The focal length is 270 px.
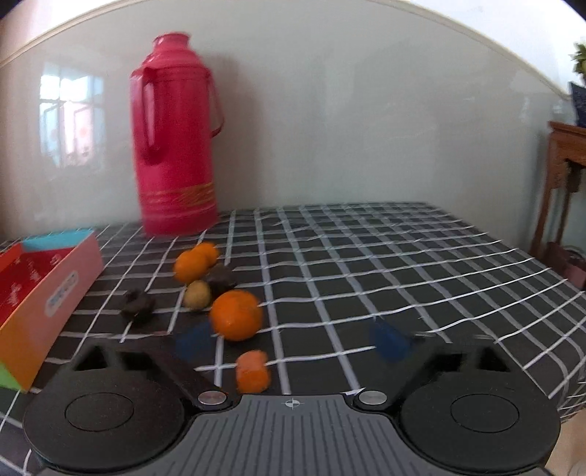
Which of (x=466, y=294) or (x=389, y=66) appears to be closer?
(x=466, y=294)

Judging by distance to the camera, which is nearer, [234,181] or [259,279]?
[259,279]

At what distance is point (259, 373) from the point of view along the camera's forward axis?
0.516ft

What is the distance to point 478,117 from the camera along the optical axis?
57.5 centimetres

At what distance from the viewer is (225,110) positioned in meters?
0.489

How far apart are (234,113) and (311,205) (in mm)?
253

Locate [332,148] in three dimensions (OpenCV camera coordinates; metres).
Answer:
(0.086, -0.223, 0.556)

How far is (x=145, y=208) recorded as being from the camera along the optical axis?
409mm

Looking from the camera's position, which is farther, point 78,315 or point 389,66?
point 389,66

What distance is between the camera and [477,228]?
0.451 m

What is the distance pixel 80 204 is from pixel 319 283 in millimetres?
578

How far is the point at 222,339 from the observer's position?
0.208 meters

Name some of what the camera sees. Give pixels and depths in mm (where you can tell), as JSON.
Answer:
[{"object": "tray", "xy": [44, 297]}, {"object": "tall red thermos", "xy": [175, 135], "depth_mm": 363}, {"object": "wooden stand", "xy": [565, 179]}, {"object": "yellowish fruit", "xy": [197, 294], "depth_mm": 236}, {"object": "large orange", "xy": [236, 314], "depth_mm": 196}]

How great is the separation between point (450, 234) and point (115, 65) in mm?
759

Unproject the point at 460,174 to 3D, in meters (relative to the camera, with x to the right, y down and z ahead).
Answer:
(0.466, -0.215, 0.634)

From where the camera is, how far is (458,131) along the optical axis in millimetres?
585

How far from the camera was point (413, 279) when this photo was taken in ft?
0.962

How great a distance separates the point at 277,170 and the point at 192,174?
0.203 m
